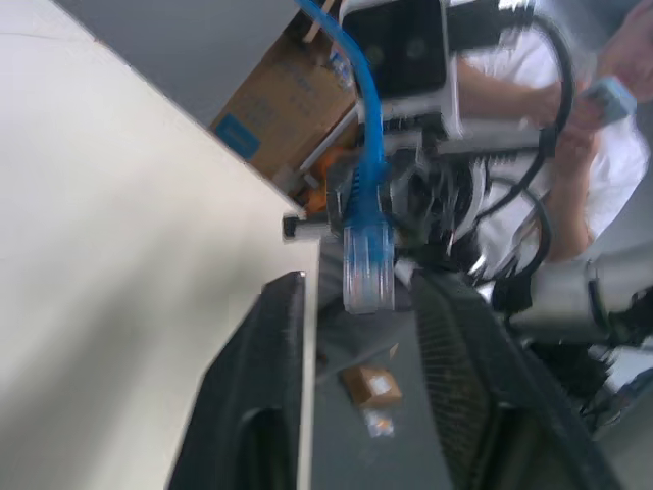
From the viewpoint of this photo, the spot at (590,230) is 38in away.
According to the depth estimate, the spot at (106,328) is 9in from the camera.
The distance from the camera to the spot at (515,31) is 7in.
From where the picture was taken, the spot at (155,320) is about 11in away.
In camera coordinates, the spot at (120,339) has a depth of 9in.
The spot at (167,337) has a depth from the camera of 10in.
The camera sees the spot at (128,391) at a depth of 9in.
